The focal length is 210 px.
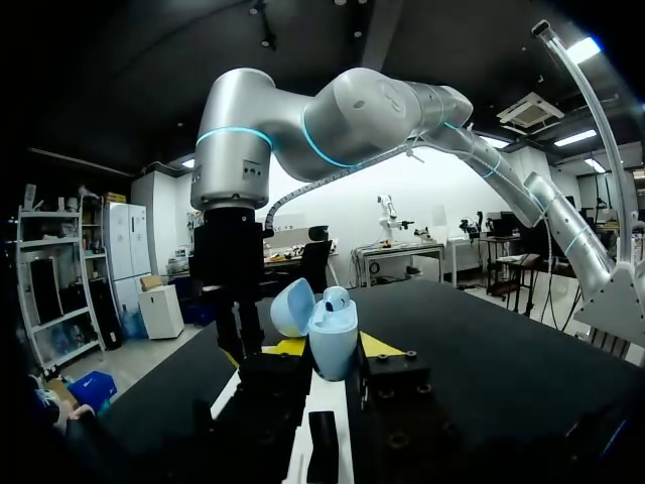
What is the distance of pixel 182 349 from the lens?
322 mm

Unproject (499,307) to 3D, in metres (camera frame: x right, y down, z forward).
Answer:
(0.359, 0.118, 0.361)

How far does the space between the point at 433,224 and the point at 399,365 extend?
3232 mm

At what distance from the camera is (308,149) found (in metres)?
0.209

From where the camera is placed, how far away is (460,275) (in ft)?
10.400

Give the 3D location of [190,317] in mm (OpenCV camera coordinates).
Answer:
(-2025, 874, 2343)

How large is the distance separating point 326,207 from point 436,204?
170.0 cm

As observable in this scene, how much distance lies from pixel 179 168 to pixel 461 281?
540.4 cm

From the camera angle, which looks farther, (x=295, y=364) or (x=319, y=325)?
(x=319, y=325)

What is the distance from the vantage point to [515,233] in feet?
7.619

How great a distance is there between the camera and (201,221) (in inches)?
120.60

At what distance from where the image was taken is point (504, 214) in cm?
300.0

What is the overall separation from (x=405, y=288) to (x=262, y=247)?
1.725 feet

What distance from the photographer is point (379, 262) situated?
302.2 centimetres

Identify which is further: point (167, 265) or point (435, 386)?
point (167, 265)

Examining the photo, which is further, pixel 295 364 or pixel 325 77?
pixel 325 77

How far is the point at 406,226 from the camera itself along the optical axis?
2.615 metres

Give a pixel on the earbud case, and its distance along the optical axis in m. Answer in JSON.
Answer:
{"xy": [333, 342], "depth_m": 0.092}
